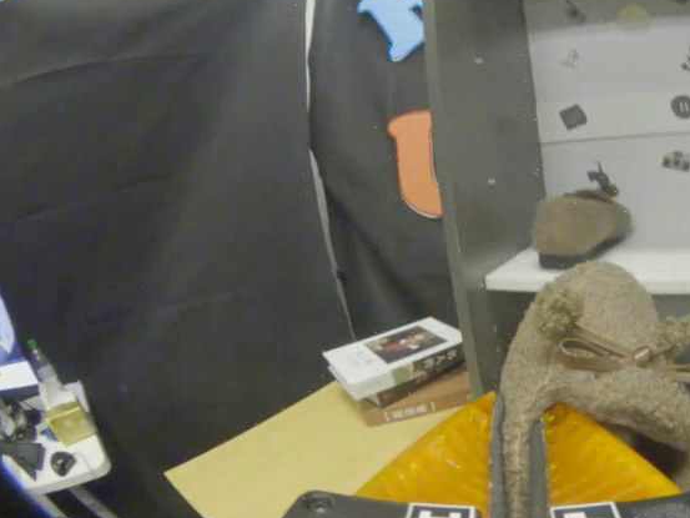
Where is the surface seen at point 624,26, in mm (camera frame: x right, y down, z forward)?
(383, -420, 403)

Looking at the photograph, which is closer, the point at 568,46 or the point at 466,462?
the point at 466,462

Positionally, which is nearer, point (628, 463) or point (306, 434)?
point (628, 463)

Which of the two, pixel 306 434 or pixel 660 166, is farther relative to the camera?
pixel 306 434

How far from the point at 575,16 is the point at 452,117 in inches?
14.91

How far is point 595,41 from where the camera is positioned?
17.52 inches

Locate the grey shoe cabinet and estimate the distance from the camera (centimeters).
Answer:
[458,131], 37.7 centimeters

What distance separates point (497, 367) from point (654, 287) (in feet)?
0.695

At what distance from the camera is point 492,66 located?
1.410 ft

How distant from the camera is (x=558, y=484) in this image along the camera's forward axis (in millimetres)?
77

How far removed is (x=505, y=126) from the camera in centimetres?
45.6

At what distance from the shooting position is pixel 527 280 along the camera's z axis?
14.96 inches

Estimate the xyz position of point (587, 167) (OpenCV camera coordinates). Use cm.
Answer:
(36.0, -16.3, 51.7)

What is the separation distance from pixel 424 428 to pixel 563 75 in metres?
0.727

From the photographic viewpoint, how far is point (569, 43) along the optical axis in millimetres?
476

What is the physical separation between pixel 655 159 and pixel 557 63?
0.794 feet

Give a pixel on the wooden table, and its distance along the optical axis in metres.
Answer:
(285, 463), 0.625 metres

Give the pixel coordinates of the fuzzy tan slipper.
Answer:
(604, 351)

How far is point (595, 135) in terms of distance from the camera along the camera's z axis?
1.617 ft

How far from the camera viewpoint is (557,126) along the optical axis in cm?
53.3
